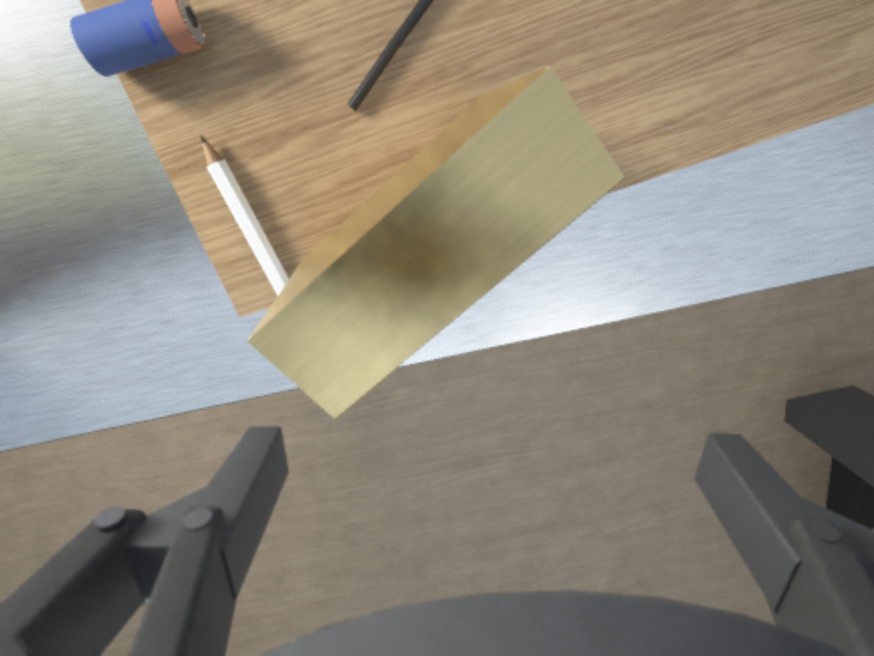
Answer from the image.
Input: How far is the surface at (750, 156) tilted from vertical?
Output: 89°
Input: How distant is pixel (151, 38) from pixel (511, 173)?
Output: 0.187 m
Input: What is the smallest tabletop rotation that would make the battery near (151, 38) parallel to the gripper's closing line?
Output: 16°
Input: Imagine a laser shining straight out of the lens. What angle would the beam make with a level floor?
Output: 68°
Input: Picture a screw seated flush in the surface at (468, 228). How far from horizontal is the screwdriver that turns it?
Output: 90°
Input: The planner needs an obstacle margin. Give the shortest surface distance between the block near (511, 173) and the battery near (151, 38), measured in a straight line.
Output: 0.105 m
